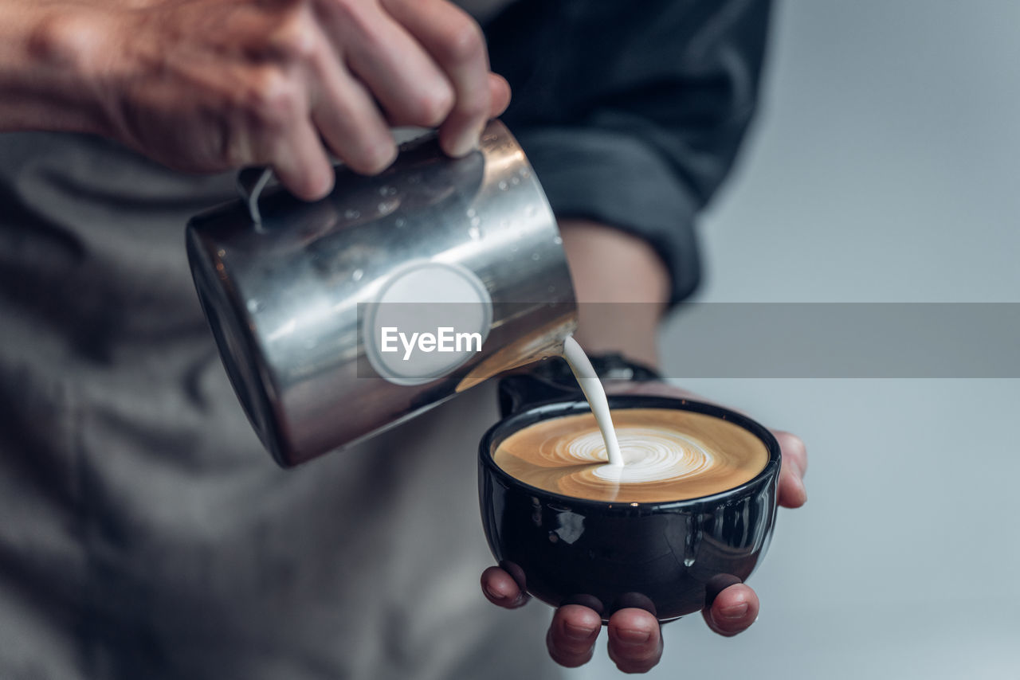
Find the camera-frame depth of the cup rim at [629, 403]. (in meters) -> 0.499
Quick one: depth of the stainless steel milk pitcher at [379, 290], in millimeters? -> 387
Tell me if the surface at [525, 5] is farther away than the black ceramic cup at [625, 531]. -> Yes
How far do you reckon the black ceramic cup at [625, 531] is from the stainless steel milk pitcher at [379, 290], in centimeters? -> 10.5
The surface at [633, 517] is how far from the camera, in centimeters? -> 39.8
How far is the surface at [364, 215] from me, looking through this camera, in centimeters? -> 38.8
